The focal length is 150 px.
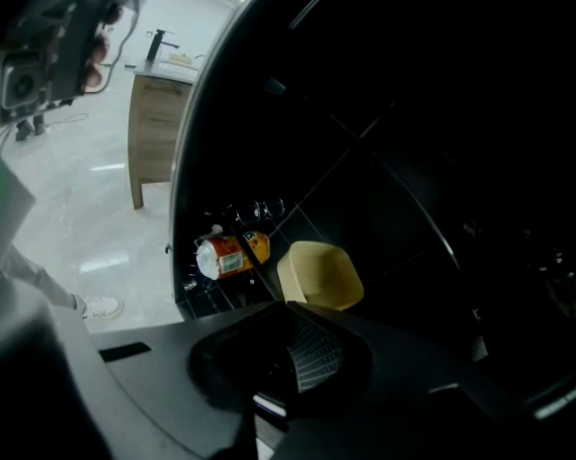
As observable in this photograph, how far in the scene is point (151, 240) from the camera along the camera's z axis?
0.740 m

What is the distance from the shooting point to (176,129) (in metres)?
0.539

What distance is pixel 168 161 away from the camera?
25.24 inches

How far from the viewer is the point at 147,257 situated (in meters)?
0.688

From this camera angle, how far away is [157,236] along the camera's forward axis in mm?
773

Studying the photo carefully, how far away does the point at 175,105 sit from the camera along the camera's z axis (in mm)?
443

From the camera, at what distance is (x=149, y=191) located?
0.846 m

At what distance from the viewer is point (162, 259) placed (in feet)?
2.409
